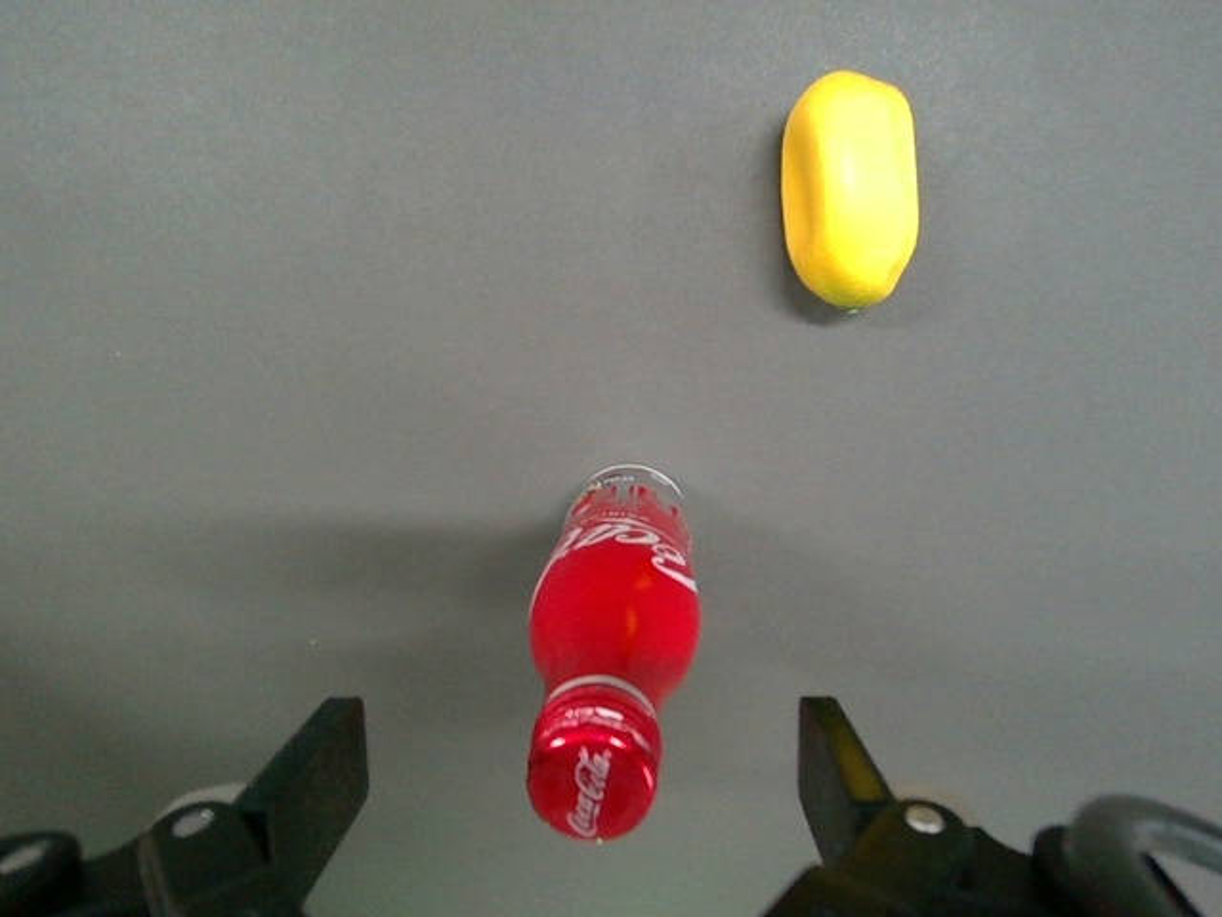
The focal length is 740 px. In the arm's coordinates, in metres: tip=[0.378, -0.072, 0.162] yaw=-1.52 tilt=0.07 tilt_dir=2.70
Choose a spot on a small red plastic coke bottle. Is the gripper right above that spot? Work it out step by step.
Small red plastic coke bottle: at (617, 602)
Where the gripper would land: (574, 711)
Error right in the image ≈ 0.007 m
Error up in the image ≈ 0.009 m
Image right, in the arm's axes = (cos(yaw), sin(yaw)) = (cos(-1.52), sin(-1.52)) = (0.051, -0.999)
Image up, in the arm's axes = (-sin(yaw), cos(yaw)) = (0.999, 0.051)
Move = error right × image right + error up × image up = 0.007 × (0.051, -0.999) + 0.009 × (0.999, 0.051) = (0.009, -0.007) m
Target = tip + move = (0.378, -0.072) + (0.009, -0.007) = (0.387, -0.079) m
Length of the move = √(0.009² + (-0.007)²) = 0.011 m
Lined up (within 0.02 m)? 0.011 < 0.02, so yes
